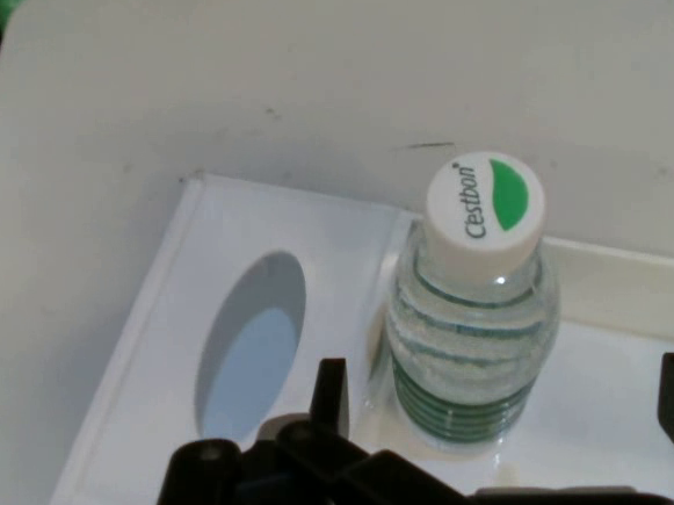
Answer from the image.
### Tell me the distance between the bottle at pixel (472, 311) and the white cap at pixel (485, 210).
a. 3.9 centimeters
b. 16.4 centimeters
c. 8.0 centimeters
a. 3.9 centimeters

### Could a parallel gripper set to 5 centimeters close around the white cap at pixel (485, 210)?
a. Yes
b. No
a. Yes

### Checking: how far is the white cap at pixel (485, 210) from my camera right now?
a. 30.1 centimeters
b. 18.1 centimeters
b. 18.1 centimeters

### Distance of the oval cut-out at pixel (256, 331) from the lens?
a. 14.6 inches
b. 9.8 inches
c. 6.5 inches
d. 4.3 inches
a. 14.6 inches

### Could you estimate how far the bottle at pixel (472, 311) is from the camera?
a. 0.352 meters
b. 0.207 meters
b. 0.207 meters

